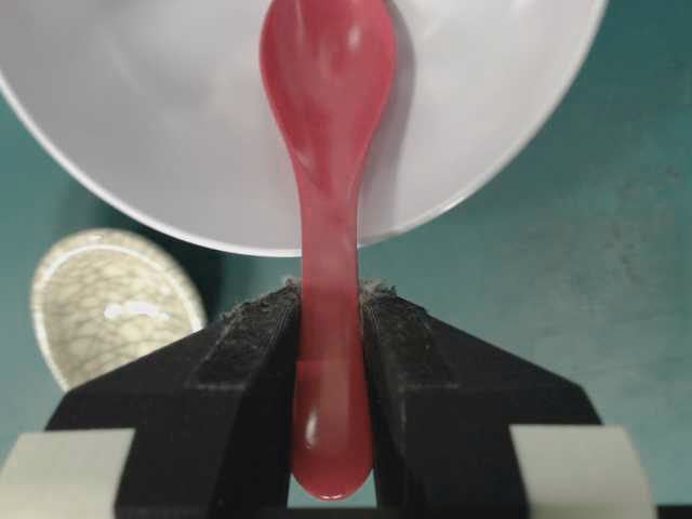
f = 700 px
[INFO] point (x=523, y=441) distance from lens: 79 mm
[INFO] camera proximity point (x=172, y=156) vs point (x=451, y=320): point (x=172, y=156)
[INFO] d(point (x=200, y=311), point (x=523, y=441)): 182 mm
[INFO] viewer distance to point (x=546, y=183): 236 mm
[INFO] point (x=428, y=276) distance from lens: 254 mm
[INFO] point (x=200, y=311) camera depth: 246 mm
[INFO] point (x=544, y=291) depth estimate: 250 mm
